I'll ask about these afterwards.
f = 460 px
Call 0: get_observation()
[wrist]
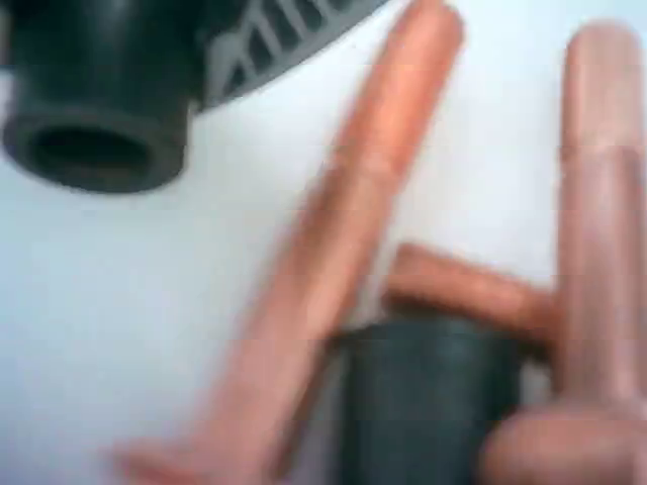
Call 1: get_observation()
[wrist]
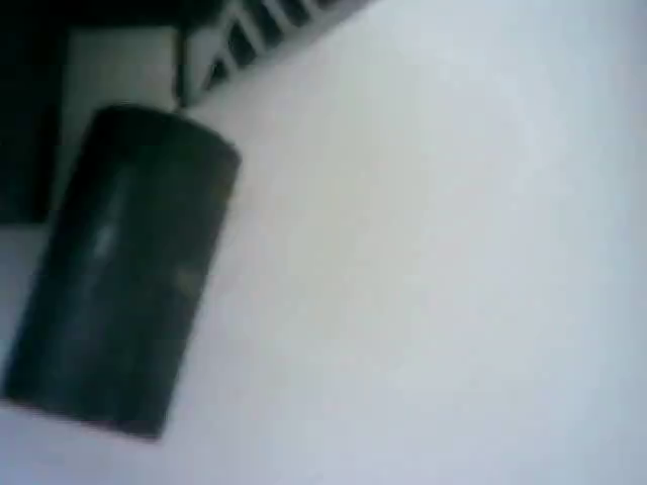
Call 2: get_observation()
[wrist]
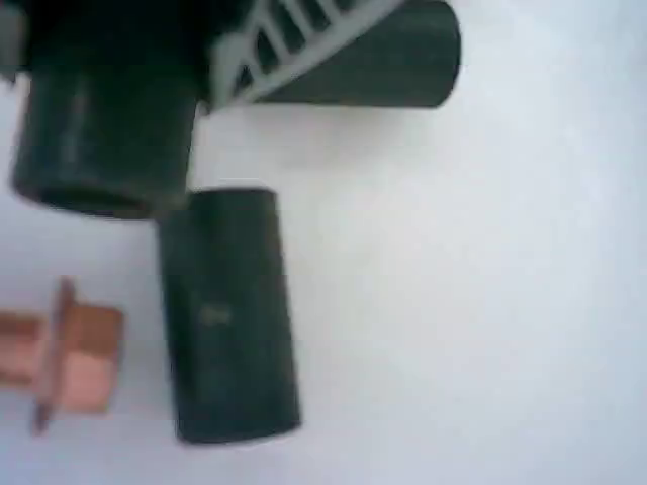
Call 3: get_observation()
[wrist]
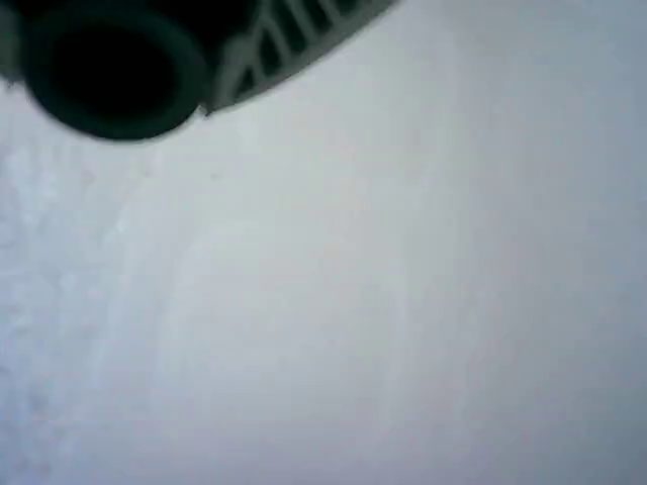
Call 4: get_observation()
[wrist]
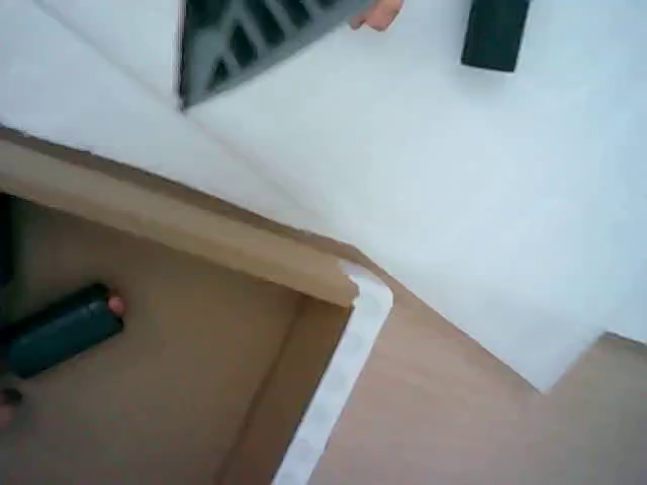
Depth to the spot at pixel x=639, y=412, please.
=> 10.7 inches
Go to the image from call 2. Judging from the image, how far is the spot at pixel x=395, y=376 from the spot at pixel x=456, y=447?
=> 1.4 inches
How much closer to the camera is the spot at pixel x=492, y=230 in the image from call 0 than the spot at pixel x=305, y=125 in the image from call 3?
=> 2.9 inches
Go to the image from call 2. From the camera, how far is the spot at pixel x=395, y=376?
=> 7.2 inches
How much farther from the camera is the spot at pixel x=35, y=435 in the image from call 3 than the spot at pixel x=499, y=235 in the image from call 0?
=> 5.2 inches
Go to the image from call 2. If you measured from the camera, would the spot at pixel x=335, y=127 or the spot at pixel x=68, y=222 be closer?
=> The spot at pixel x=335, y=127
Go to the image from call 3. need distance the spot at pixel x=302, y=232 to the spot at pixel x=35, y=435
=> 8.7 inches
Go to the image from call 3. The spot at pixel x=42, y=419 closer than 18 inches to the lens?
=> Yes
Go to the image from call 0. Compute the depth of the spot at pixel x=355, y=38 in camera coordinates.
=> 5.4 inches
